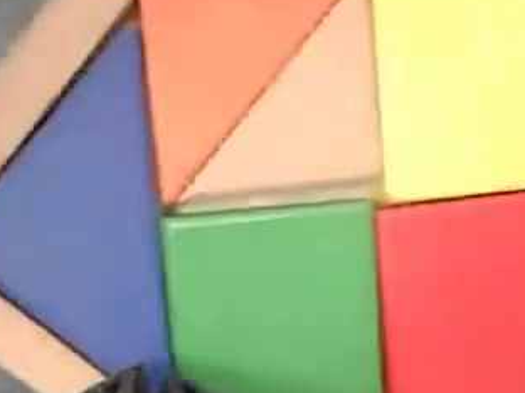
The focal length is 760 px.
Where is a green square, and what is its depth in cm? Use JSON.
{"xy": [271, 306], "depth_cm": 12.5}
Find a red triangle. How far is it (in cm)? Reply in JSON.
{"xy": [515, 324], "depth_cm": 12.9}
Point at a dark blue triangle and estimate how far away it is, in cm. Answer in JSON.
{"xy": [69, 229], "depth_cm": 12.3}
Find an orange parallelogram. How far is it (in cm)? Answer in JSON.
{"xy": [246, 5], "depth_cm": 12.3}
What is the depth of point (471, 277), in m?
0.127
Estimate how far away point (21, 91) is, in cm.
12.1
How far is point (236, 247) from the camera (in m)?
0.123
